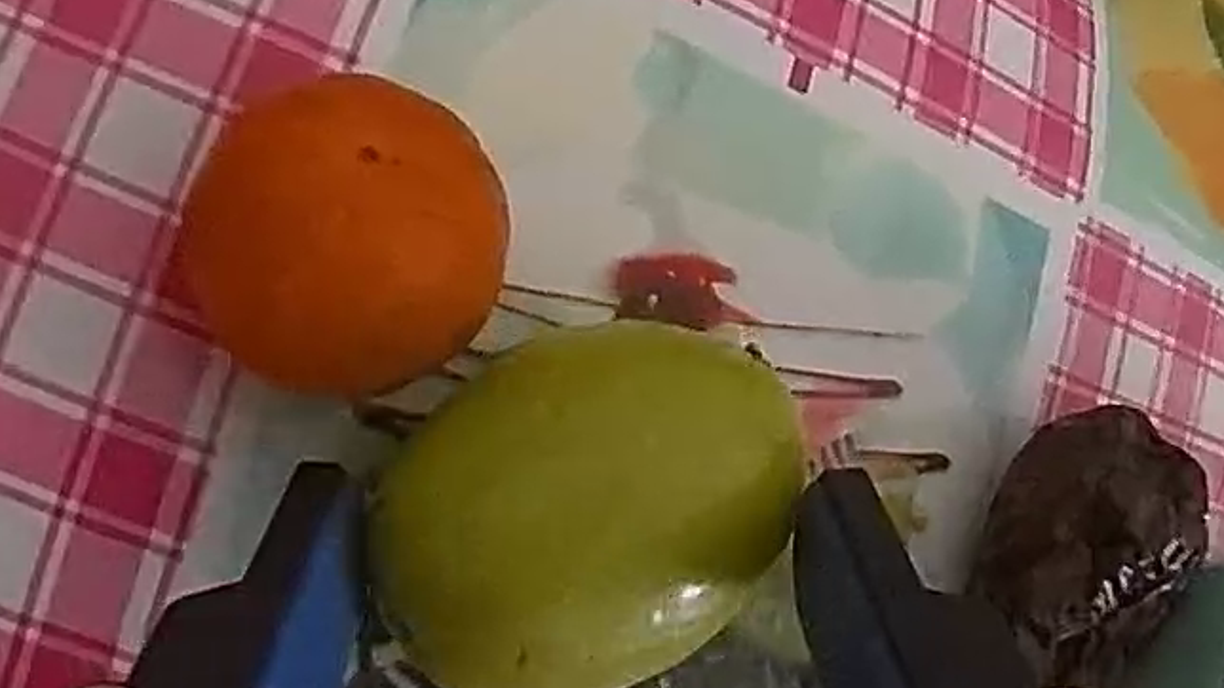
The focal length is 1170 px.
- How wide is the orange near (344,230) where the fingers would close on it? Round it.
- 3 centimeters.
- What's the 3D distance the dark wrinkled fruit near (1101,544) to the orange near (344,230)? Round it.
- 11 centimeters.
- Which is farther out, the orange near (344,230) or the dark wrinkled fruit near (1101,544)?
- The dark wrinkled fruit.
